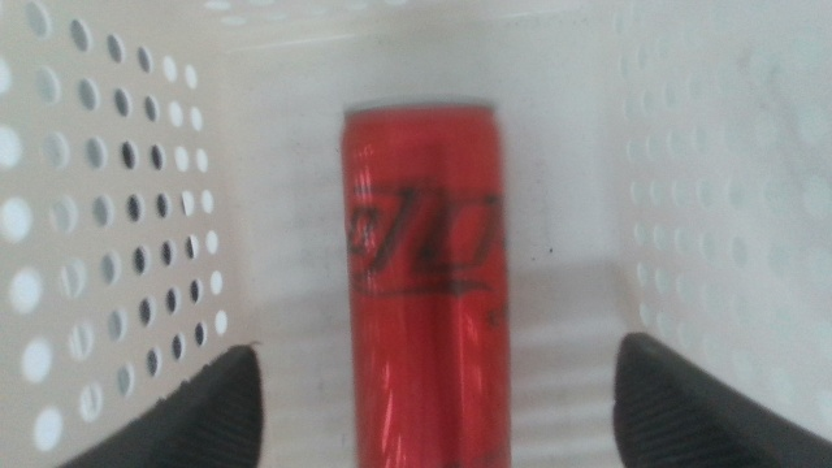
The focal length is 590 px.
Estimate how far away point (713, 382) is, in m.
0.095
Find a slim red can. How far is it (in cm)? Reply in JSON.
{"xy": [423, 286], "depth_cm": 18.3}
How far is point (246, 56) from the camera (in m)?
0.224
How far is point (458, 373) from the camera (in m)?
0.185
